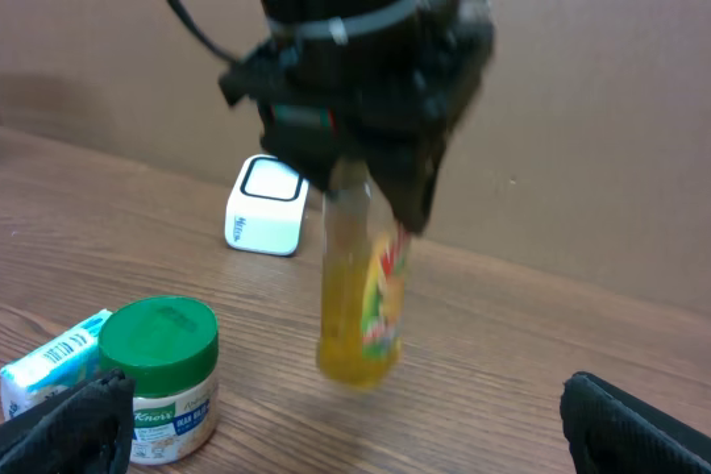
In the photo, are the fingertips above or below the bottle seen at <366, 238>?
below
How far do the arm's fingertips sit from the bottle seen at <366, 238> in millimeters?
around 122mm
